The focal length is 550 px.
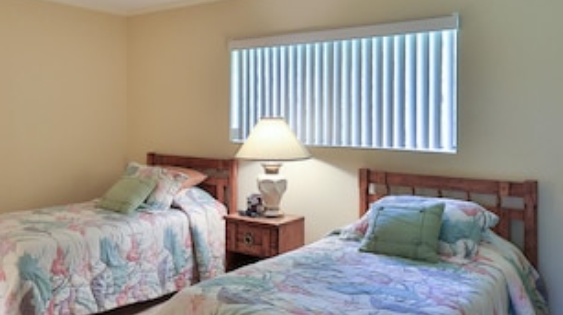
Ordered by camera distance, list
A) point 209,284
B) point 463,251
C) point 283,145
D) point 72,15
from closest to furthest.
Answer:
1. point 209,284
2. point 463,251
3. point 283,145
4. point 72,15

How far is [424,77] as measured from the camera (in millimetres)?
3719

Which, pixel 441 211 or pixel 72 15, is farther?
pixel 72 15

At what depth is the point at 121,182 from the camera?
4204 mm

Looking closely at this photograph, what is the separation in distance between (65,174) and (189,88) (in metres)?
1.35

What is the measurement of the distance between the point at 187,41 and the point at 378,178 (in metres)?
2.11

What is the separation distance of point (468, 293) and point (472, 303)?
0.24ft

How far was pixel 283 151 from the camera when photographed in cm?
388

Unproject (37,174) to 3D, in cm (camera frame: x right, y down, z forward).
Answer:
(-208, 15, 445)

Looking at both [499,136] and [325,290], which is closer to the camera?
[325,290]

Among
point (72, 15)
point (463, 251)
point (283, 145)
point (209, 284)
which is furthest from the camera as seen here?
point (72, 15)

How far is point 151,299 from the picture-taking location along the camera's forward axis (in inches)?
151

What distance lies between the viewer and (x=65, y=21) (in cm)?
459

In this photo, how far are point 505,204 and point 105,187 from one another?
338 cm

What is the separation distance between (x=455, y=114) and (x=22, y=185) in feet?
11.0

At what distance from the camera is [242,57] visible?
14.7ft

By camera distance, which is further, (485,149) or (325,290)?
(485,149)

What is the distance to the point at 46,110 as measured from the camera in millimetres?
4484

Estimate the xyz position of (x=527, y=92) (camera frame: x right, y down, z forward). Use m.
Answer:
(1.40, -0.39, 3.43)

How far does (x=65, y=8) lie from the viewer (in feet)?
15.0

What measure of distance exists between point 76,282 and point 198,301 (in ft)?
4.39

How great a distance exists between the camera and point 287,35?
13.7 feet

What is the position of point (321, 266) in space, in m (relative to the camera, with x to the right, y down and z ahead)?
(0.18, 0.53, 2.81)
